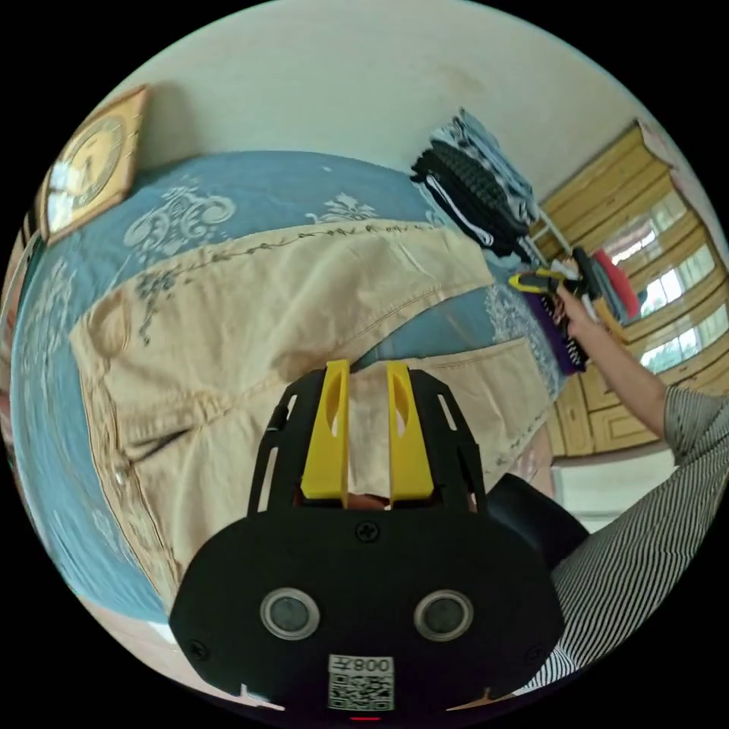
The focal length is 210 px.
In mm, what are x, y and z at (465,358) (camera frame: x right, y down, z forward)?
(239, -31, 483)

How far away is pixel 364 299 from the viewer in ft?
1.361

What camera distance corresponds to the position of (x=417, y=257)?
1.802ft

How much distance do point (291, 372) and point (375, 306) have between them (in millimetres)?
216

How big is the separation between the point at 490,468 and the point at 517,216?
89.8 cm

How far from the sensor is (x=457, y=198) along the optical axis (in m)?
0.632

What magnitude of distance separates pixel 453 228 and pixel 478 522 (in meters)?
0.931

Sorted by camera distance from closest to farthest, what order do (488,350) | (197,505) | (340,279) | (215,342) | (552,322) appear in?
(197,505), (215,342), (340,279), (488,350), (552,322)

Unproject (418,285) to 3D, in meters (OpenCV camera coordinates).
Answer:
(0.128, -0.214, 0.501)

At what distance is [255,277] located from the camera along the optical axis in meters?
0.334

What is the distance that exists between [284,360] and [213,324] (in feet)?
0.443

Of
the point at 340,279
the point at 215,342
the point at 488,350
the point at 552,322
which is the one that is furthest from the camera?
the point at 552,322

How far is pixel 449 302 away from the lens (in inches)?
21.01

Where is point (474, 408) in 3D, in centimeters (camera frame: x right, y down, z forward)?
(23.9, 8.4, 43.2)

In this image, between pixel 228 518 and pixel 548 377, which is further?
pixel 548 377

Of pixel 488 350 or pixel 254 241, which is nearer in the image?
pixel 254 241

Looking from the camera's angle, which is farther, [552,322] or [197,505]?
[552,322]

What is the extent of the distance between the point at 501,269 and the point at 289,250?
0.886 metres

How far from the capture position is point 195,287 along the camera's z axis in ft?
0.927

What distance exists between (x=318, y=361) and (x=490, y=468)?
422 millimetres

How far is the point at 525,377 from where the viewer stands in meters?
0.571

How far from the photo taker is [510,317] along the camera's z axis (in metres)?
0.666

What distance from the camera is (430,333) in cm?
46.6
